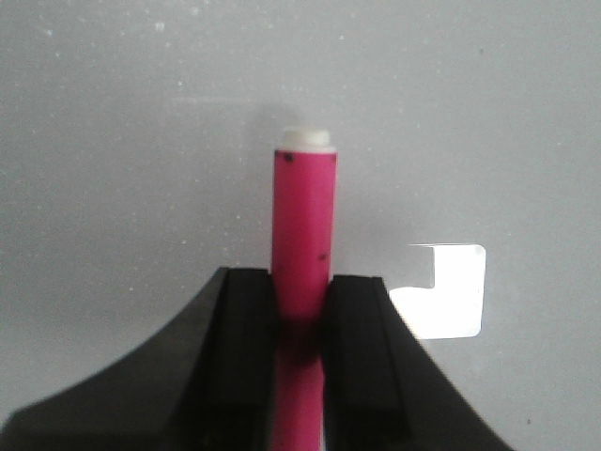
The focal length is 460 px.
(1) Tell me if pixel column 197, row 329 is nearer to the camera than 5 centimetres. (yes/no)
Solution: No.
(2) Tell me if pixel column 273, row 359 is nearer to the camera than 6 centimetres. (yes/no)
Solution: No.
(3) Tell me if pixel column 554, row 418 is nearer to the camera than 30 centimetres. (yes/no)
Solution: Yes.
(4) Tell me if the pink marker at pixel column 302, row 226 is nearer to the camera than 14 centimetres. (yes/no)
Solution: Yes.
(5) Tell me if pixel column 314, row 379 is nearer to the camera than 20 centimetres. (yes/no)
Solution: Yes.
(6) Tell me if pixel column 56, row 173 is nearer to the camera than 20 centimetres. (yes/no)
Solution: Yes.
